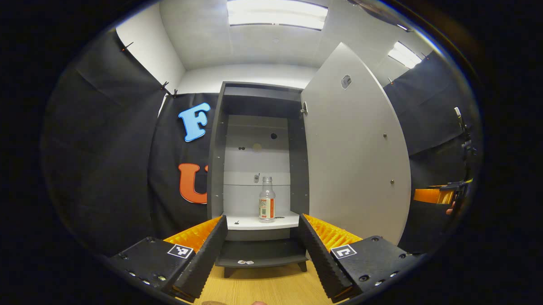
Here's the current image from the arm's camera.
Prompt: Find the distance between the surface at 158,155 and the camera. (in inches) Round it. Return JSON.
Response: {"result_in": 31}

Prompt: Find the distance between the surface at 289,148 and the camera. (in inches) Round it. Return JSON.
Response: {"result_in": 30}

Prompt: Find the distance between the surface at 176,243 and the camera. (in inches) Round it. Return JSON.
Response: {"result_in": 3}

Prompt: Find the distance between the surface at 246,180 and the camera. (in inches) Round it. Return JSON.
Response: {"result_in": 27}

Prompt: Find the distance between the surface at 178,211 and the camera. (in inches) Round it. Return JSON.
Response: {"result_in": 28}

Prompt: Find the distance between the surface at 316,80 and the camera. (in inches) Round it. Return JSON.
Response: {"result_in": 18}

